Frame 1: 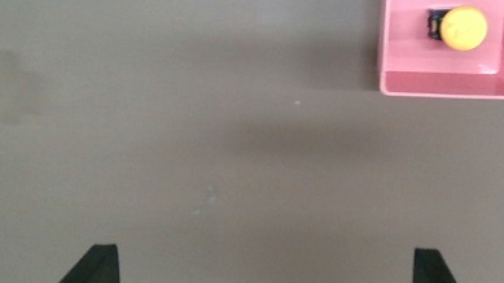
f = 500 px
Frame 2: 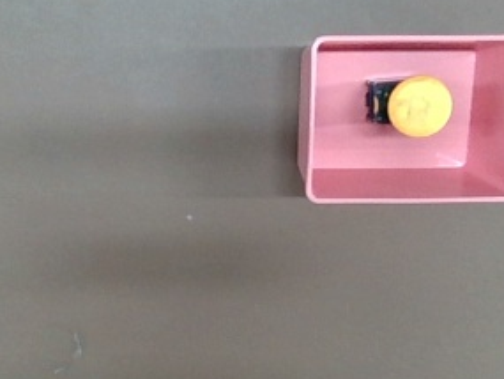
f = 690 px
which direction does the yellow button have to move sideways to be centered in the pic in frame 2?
left
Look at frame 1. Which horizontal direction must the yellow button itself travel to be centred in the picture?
left
